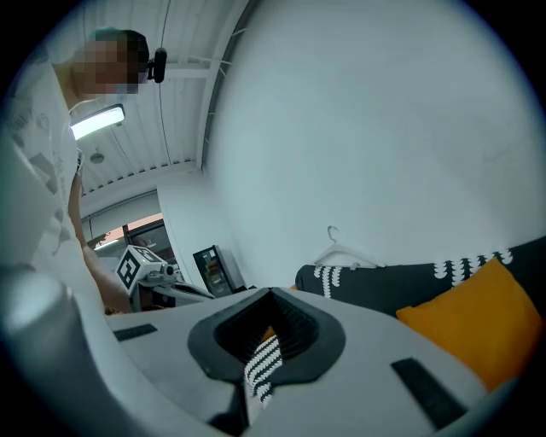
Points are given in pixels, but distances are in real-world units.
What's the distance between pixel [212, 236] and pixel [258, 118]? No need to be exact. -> 1831 millimeters or so.
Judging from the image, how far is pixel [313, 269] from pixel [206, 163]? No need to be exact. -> My estimate is 2523 millimeters.
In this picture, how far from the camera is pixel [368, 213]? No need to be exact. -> Maybe 440 millimeters.
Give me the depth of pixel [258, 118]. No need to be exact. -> Close to 775 millimeters.
